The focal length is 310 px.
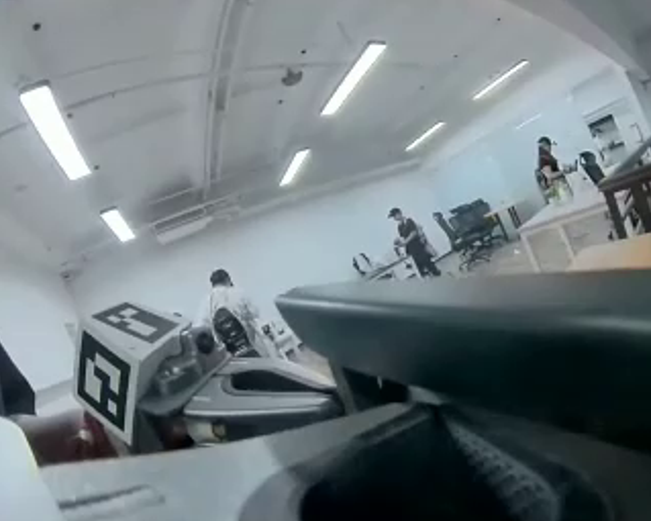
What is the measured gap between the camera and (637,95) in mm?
3041

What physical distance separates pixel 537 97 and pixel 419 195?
3082 millimetres

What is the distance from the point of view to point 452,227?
17.819ft

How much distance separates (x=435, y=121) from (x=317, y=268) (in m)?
3.833

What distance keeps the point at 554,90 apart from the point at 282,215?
5.685 meters

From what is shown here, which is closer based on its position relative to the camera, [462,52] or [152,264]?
[462,52]

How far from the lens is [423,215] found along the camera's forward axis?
20.282ft

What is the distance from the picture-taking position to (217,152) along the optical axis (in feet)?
15.046

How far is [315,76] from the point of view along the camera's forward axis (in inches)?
159.73

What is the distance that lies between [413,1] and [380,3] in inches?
17.64

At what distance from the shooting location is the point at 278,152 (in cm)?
594.5

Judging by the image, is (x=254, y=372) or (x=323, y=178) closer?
(x=254, y=372)

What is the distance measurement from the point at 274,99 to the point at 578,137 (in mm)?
5121

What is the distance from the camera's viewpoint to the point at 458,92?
5290mm

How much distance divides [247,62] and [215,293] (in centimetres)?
255.7

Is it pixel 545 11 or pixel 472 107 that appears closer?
pixel 545 11

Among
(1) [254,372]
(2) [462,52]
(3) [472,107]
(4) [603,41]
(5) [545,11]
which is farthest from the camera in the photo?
(3) [472,107]

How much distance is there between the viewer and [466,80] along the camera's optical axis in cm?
509.5

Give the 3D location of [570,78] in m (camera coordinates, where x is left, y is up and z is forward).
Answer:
(-4.084, 3.363, 3.787)

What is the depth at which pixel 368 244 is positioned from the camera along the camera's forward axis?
20.731 feet

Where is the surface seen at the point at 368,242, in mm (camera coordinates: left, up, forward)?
(-856, 375, 6319)

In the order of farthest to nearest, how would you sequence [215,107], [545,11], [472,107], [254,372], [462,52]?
[472,107], [462,52], [215,107], [545,11], [254,372]

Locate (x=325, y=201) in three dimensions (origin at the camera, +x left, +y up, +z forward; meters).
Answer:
(0.025, 1.189, 6.331)
